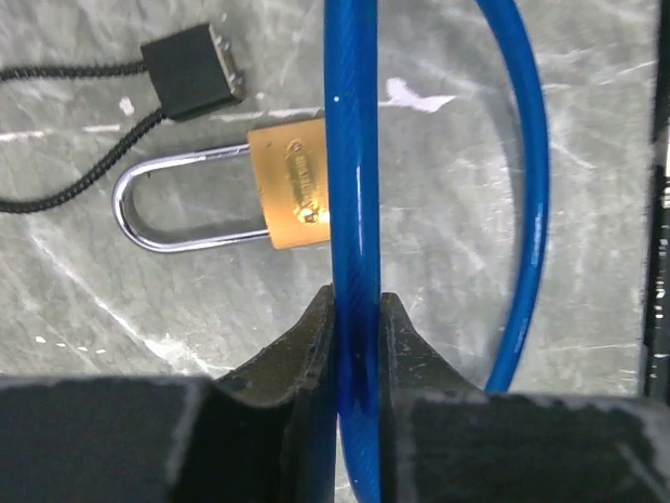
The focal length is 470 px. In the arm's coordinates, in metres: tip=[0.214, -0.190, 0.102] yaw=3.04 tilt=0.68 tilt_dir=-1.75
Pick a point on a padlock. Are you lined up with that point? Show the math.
Padlock: pixel (286, 148)
Spot straight below the gripper: (362, 242)
Gap right in the image ≈ -0.034 m
Gap up in the image ≈ 0.047 m
Image right, in the arm's axes = (cos(yaw), sin(yaw)) = (cos(3.04), sin(3.04)) = (-0.995, 0.101)
Image up, in the arm's axes = (-sin(yaw), cos(yaw)) = (-0.101, -0.995)
Move = gap right × image right + gap up × image up = -0.034 × (-0.995, 0.101) + 0.047 × (-0.101, -0.995) = (0.029, -0.050) m
New position = tip + move = (0.214, -0.190) + (0.029, -0.050) = (0.243, -0.240) m
Length of the move = √(0.029² + (-0.050)²) = 0.058 m
Lined up (within 0.02 m)? 0.058 ≥ 0.02, so no
